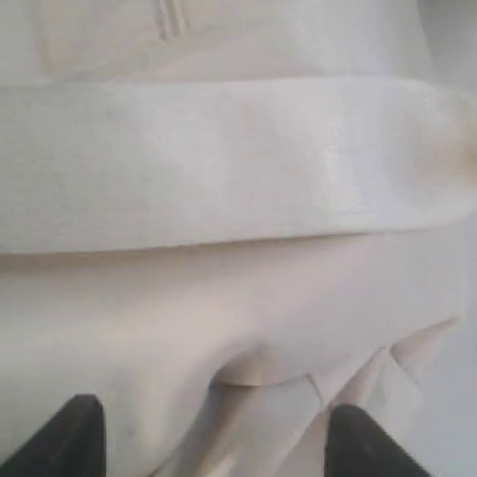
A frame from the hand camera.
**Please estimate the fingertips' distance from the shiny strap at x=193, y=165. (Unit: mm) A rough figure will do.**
about 60 mm

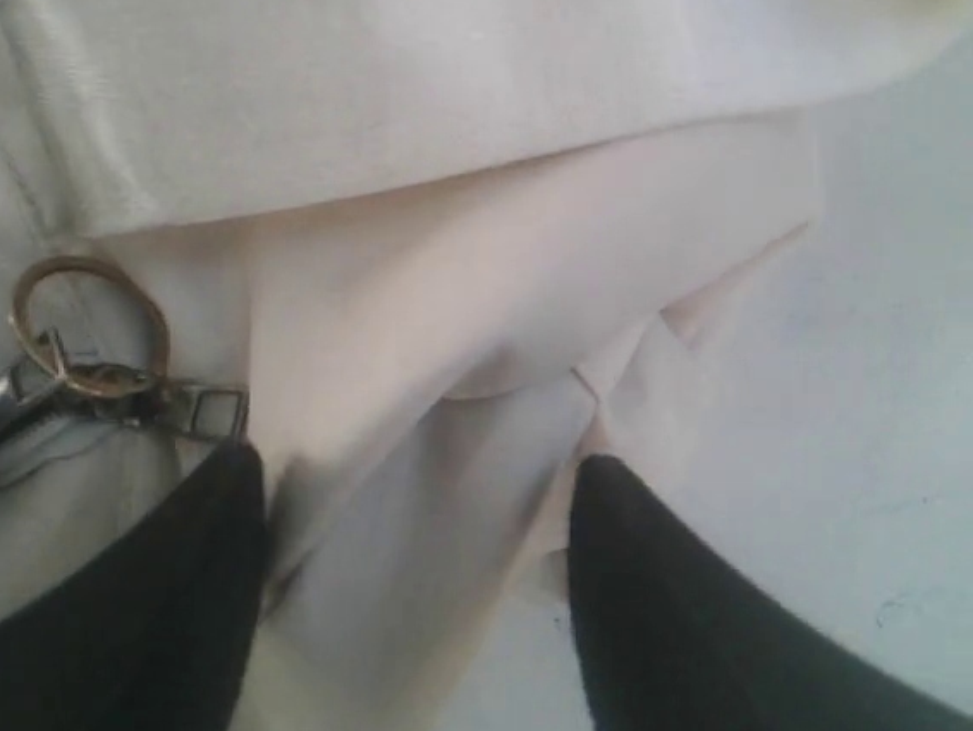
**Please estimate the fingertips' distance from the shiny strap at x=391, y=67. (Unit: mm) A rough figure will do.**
about 62 mm

